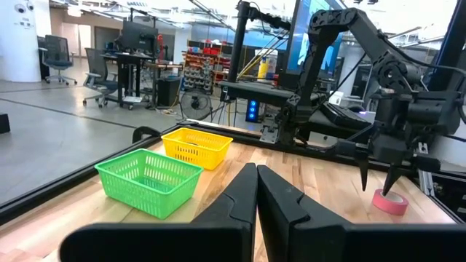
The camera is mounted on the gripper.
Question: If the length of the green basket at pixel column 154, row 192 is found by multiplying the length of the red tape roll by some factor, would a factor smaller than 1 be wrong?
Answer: Yes

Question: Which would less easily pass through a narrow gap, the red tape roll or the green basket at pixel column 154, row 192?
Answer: The green basket

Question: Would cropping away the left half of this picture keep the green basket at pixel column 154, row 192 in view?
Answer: No

